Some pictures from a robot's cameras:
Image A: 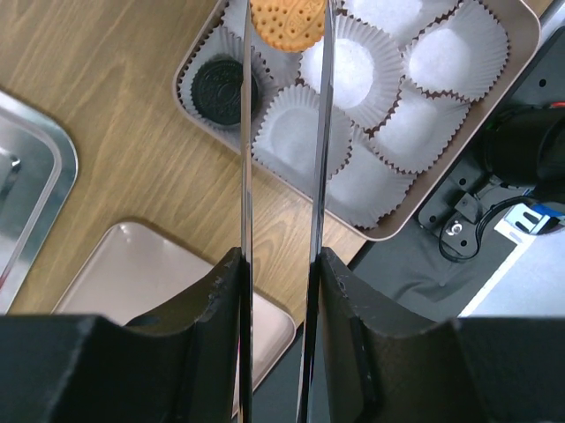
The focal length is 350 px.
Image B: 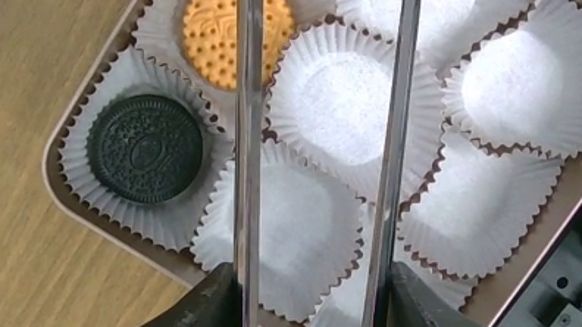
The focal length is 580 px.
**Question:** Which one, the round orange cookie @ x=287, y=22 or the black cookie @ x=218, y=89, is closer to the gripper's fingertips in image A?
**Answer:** The round orange cookie

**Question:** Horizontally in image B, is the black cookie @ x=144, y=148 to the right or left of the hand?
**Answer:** Left

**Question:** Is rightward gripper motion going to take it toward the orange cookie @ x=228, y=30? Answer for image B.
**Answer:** No

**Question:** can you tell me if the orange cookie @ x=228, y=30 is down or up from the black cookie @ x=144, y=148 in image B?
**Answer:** Up

